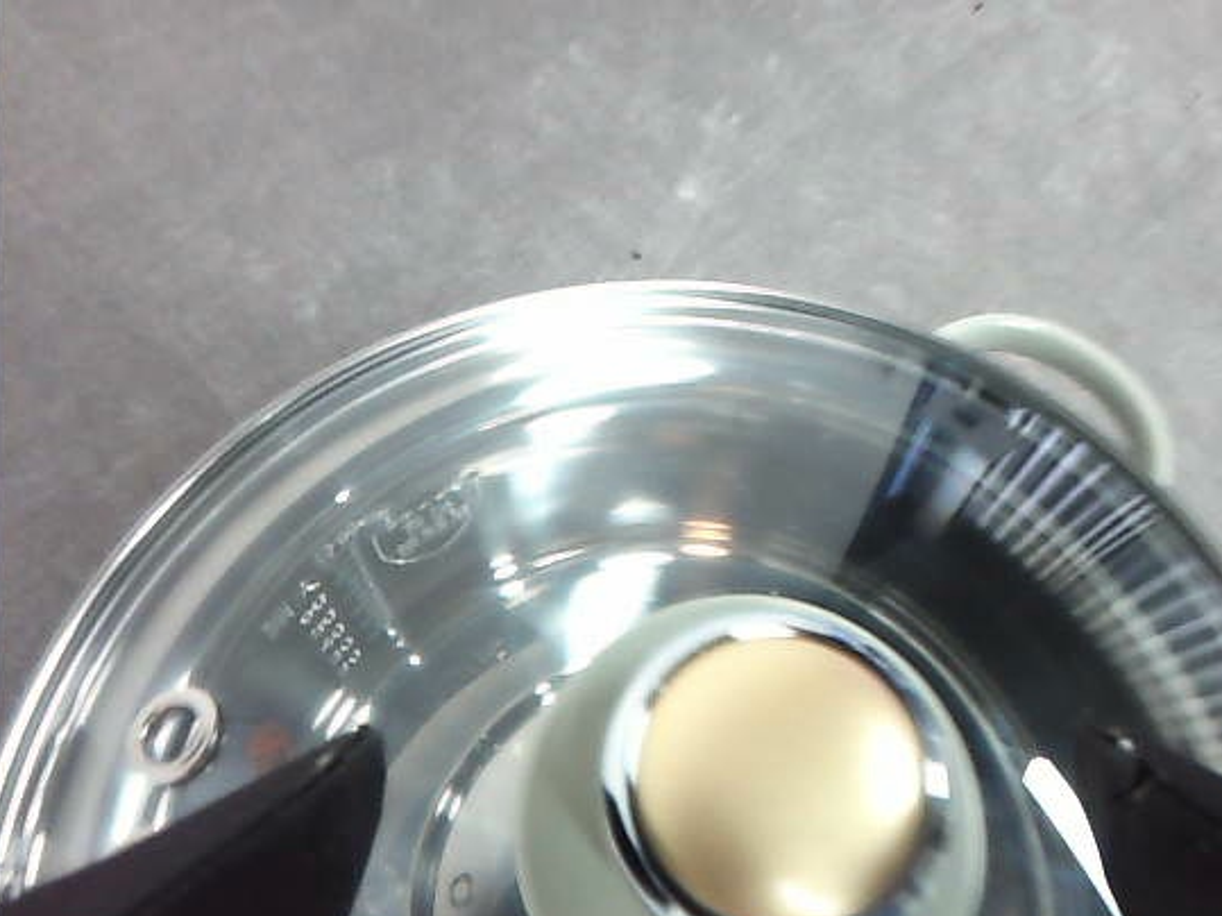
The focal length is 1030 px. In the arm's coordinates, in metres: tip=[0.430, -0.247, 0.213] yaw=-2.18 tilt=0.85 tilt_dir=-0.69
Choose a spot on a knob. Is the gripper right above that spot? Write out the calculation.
Knob: pixel (762, 842)
Where the gripper would land: (728, 760)
Gap right in the picture: about 0.004 m
Gap up in the picture: about -0.011 m
Picture right, in the arm's axes = (cos(yaw), sin(yaw)) = (cos(-2.18), sin(-2.18)) = (-0.572, -0.820)
Picture up, in the arm's axes = (-sin(yaw), cos(yaw)) = (0.820, -0.572)
Move = gap right * picture right + gap up * picture up = 0.004 * (-0.572, -0.820) + (-0.011) * (0.820, -0.572) = (-0.011, 0.003) m
Goal = tip + move = (0.430, -0.247) + (-0.011, 0.003) = (0.419, -0.244) m
Distance to move = sqrt((-0.011)^2 + 0.003^2) = 0.011 m
Lined up (within 0.02 m)? 0.011 < 0.02, so yes
